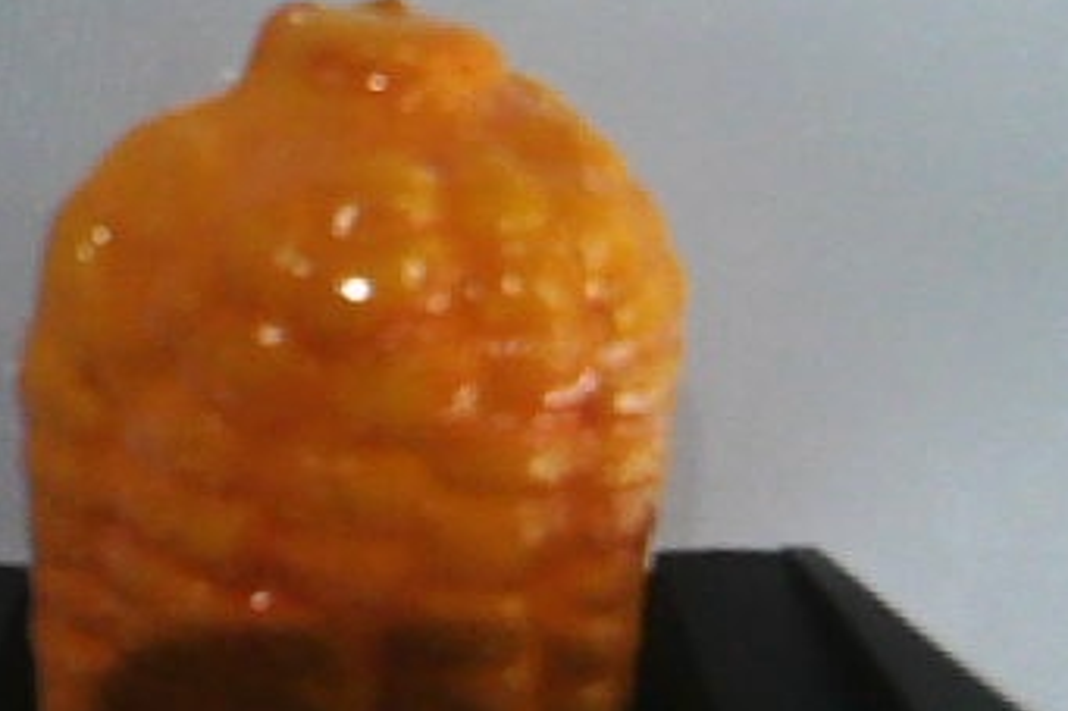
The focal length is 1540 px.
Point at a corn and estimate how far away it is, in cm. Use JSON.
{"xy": [358, 336], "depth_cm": 8.7}
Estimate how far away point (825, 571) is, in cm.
10.4
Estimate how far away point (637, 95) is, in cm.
12.9
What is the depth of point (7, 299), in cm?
13.4
